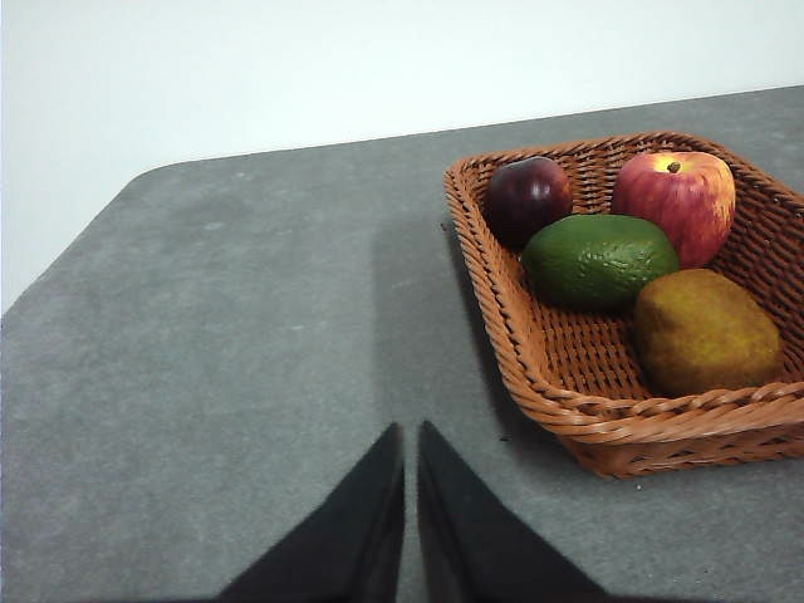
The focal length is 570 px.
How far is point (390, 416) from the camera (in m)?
0.297
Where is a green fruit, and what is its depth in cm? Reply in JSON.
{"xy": [587, 263], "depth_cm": 30.7}
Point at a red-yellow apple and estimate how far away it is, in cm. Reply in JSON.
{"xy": [682, 191], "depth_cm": 32.6}
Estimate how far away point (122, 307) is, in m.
0.419
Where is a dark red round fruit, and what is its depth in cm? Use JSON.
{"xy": [529, 195], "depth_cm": 37.6}
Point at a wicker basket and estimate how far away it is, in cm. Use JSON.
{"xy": [568, 364], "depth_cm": 29.9}
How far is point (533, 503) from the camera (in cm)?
24.5
